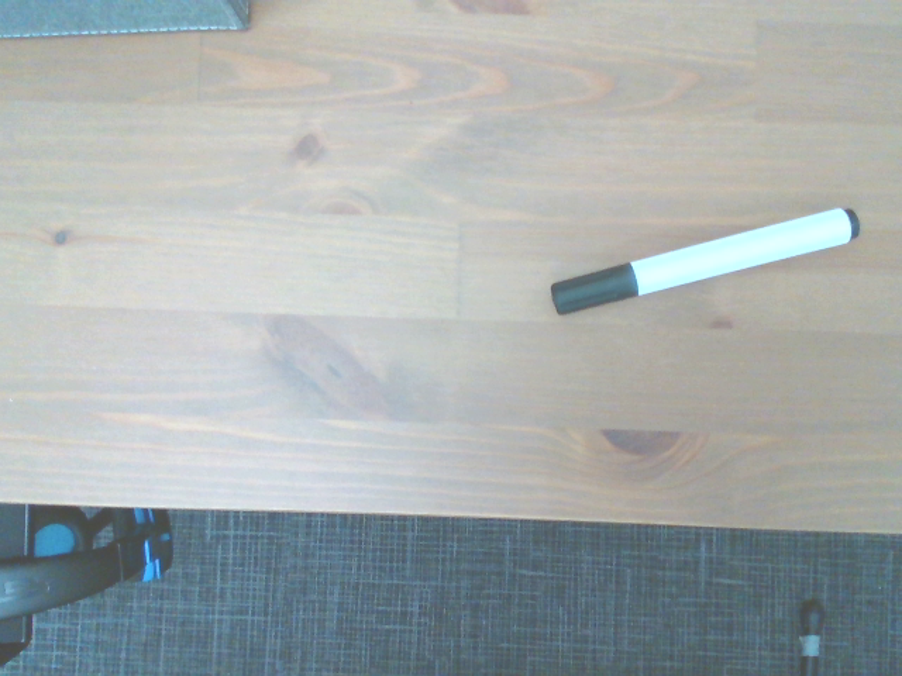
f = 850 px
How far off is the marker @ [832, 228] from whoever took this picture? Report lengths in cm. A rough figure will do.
35 centimetres
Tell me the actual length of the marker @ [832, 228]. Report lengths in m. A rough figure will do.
0.13 metres
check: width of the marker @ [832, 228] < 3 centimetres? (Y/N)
Y
